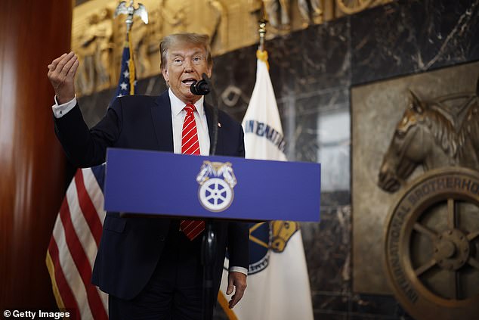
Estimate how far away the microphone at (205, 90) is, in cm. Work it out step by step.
Opposite edges: (192, 82), (215, 154)
Physical size across the view ≈ 26.9 cm
Size in the image = √((215 - 192)² + (154 - 82)²) = 76 px
Focal length ≈ 630 px
Distance = focal length × physical size / size in the image = 630 × 26.9 / 76 = 223.0 cm
